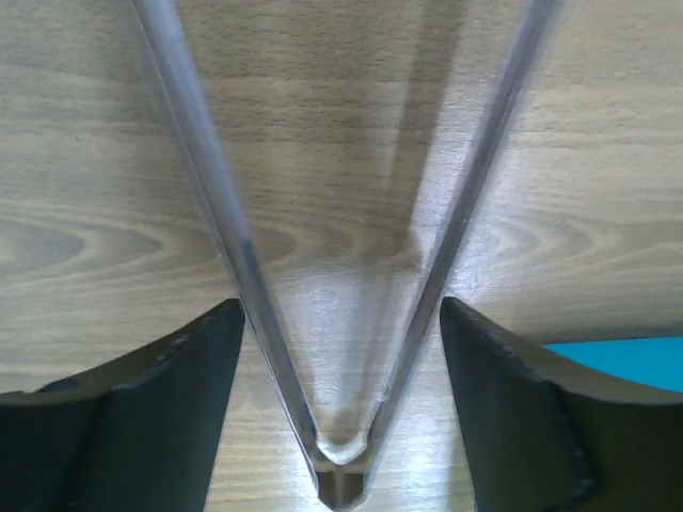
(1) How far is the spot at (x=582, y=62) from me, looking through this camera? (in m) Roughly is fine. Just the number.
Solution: 0.14
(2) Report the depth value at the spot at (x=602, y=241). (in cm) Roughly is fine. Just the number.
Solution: 17
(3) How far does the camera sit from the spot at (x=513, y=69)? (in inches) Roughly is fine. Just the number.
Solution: 5
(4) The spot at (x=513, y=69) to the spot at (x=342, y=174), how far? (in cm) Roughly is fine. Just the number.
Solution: 7
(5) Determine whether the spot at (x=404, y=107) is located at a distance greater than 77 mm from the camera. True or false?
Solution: True.
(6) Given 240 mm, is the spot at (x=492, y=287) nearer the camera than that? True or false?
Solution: True.
